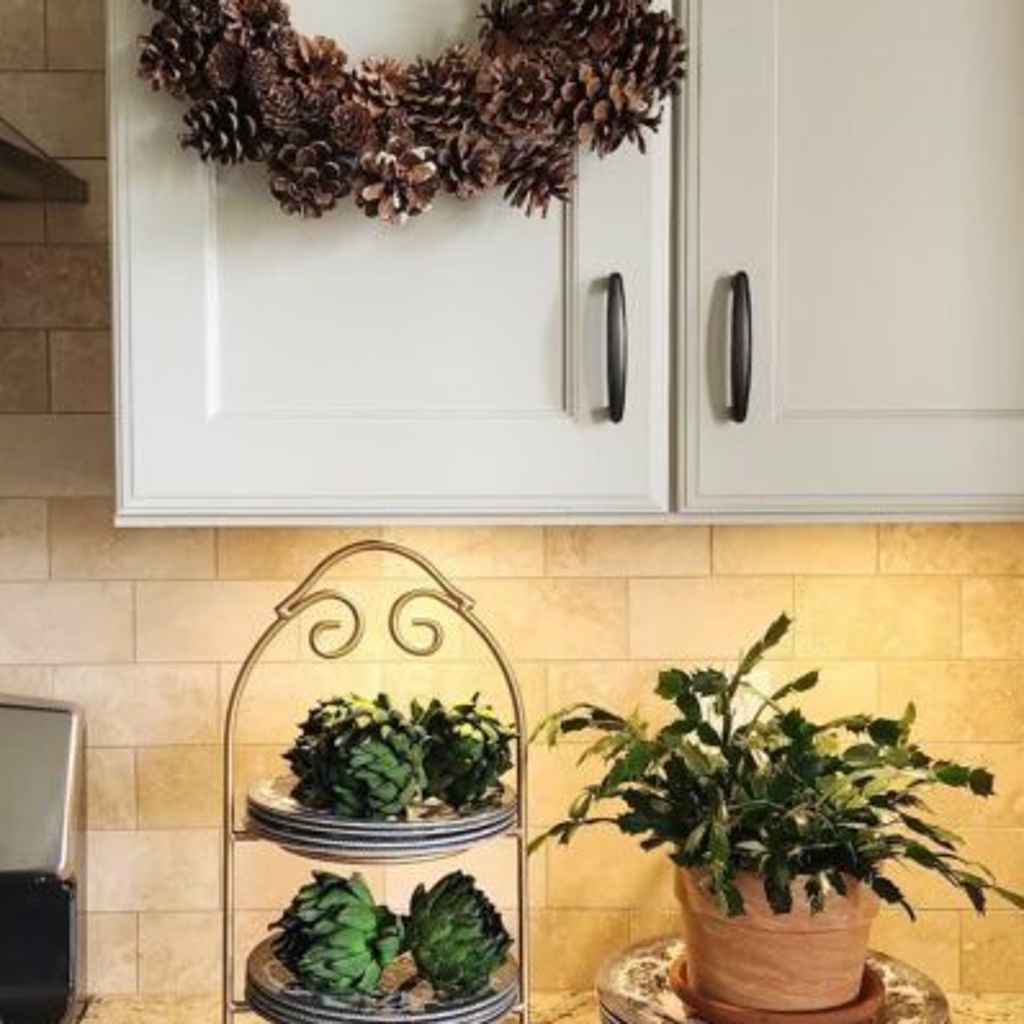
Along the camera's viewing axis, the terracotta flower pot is 1.6 m out.
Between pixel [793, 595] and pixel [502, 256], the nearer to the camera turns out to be pixel [502, 256].
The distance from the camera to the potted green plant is 1.6 m.
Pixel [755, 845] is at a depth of 1.6 m.
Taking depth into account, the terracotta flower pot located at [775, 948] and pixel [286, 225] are 0.6 m apart.
